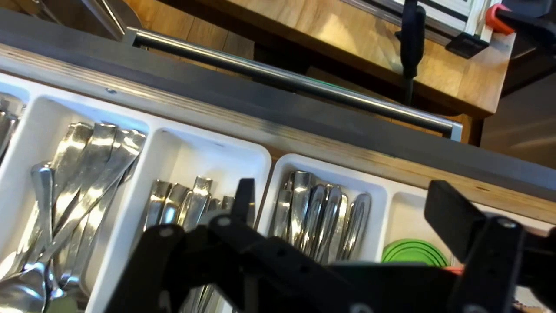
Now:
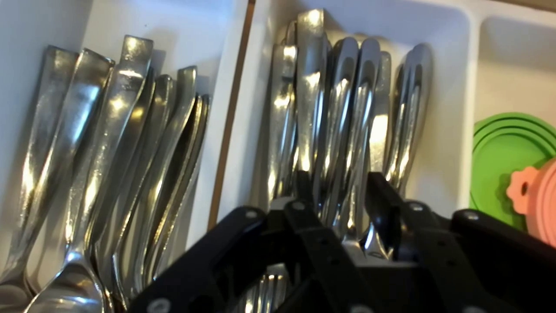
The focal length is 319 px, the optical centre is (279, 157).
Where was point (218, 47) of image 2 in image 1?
hidden
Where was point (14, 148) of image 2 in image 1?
[134, 238]
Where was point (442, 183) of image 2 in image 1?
hidden
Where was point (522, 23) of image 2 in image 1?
[416, 195]
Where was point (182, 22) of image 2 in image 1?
[229, 166]
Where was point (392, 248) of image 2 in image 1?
on the gripper
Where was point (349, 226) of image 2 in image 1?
hidden
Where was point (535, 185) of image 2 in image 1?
hidden
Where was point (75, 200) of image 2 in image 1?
hidden
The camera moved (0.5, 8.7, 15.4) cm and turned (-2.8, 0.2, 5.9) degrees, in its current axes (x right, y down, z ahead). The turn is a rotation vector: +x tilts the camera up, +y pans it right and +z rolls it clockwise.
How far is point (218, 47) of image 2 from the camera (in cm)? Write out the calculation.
In image 1: hidden, so can't triangulate
Depth ≈ 20.9 cm
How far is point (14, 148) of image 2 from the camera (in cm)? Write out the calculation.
In image 1: (134, 238)
Lens distortion: small
Corrected for the turn = (134, 238) rotated by (2.8, -0.2, -5.9) degrees = (143, 236)
Shift in x = 143 - 14 = 129 px
Pixels from centre = 143 - 279 = -136 px
Depth = (focal length · move right - pixels from centre · move ahead) / shift = (319 · 0.5 - (-136) · 15.4) / 129 = (159.5 - (-2094.4)) / 129 = 2253.9 / 129 = 17.5 cm
